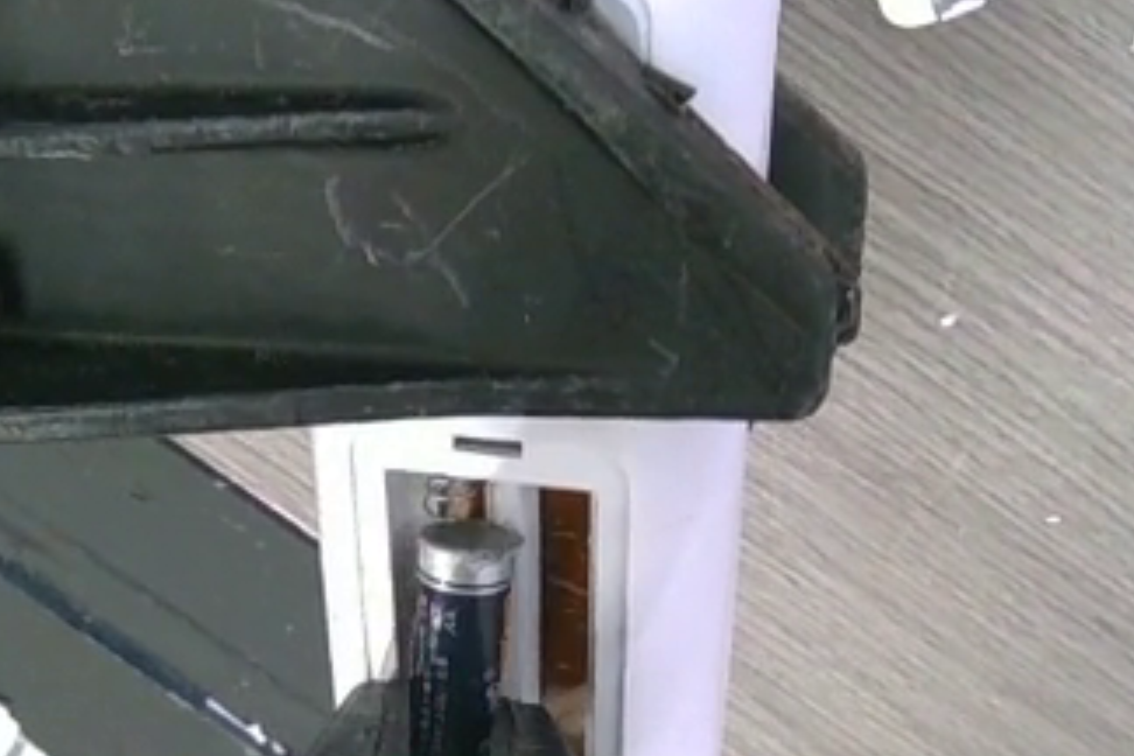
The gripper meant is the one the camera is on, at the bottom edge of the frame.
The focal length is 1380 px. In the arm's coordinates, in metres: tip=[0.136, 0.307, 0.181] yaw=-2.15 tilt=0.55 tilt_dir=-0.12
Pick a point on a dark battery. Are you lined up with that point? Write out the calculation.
Dark battery: pixel (463, 558)
Spot straight below the gripper: (660, 361)
Offset right in the picture ≈ 0.004 m
Offset up in the picture ≈ 0.023 m, after correcting for the viewing angle (in raw pixels, the point is below the landing spot)
Picture right, in the arm's axes = (cos(yaw), sin(yaw)) = (cos(-2.15), sin(-2.15)) = (-0.547, -0.837)
Picture up, in the arm's axes = (-sin(yaw), cos(yaw)) = (0.837, -0.547)
Move = offset right · picture right + offset up · picture up = 0.004 · (-0.547, -0.837) + 0.023 · (0.837, -0.547) = (0.017, -0.016) m
New position = tip + move = (0.136, 0.307) + (0.017, -0.016) = (0.153, 0.291) m
Distance to move = √(0.017² + (-0.016)²) = 0.023 m
Lined up (within 0.02 m)? 0.023 ≥ 0.02, so no
